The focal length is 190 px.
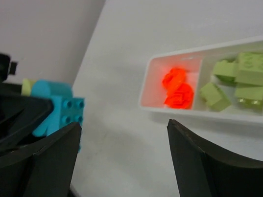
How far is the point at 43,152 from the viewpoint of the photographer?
8.9 cm

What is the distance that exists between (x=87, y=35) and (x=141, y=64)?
0.396 metres

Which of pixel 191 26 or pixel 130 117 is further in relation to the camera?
pixel 130 117

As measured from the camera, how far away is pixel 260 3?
0.288m

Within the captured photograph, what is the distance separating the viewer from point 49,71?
69.1 centimetres

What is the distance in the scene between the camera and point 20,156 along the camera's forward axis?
0.266 ft

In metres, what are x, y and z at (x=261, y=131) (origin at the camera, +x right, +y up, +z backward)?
(0.162, -0.041, -0.238)

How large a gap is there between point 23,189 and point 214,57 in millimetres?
270

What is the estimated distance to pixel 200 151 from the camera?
85mm

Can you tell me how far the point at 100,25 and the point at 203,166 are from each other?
67.1 centimetres

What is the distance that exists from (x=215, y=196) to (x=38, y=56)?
708 millimetres

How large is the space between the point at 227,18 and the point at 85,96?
1.391ft

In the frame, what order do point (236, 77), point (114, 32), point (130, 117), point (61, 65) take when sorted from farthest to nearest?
point (61, 65)
point (114, 32)
point (130, 117)
point (236, 77)

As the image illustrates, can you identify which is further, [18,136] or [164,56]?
[164,56]

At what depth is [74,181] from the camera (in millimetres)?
499

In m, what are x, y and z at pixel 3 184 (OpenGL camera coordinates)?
(-0.041, -0.027, -0.060)

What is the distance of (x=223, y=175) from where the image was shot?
6.2 cm

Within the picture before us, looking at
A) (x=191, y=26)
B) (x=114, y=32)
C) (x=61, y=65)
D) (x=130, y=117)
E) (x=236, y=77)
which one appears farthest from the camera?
(x=61, y=65)

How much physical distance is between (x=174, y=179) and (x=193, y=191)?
229 mm

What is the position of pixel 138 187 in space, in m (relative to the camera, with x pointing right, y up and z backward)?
(0.013, -0.161, -0.347)

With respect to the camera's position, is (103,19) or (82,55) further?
(82,55)

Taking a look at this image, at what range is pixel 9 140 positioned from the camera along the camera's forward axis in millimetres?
208

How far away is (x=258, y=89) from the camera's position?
22.1 cm
